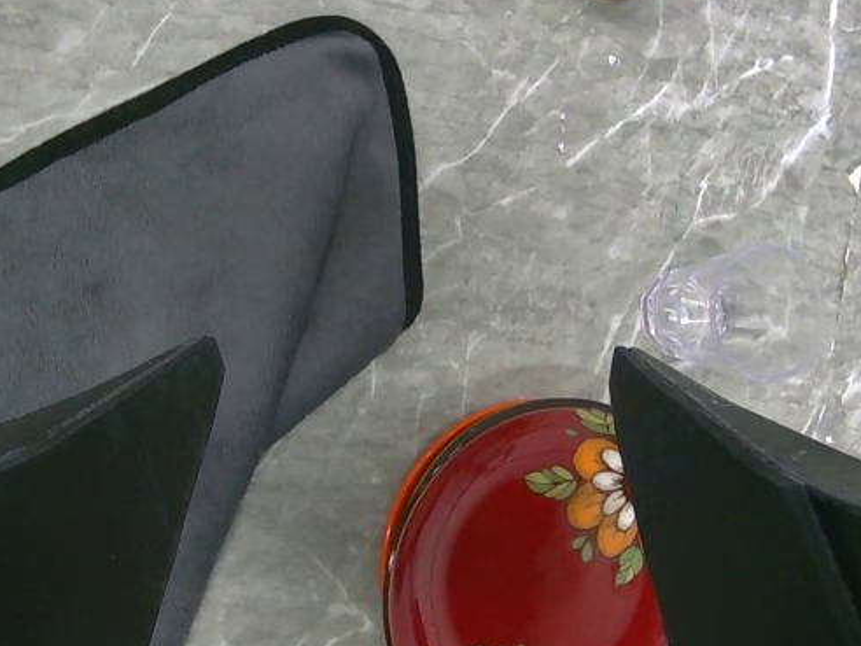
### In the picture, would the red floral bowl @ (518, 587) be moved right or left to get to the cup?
right

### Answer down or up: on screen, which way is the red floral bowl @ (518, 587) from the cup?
down

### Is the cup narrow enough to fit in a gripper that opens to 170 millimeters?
Yes

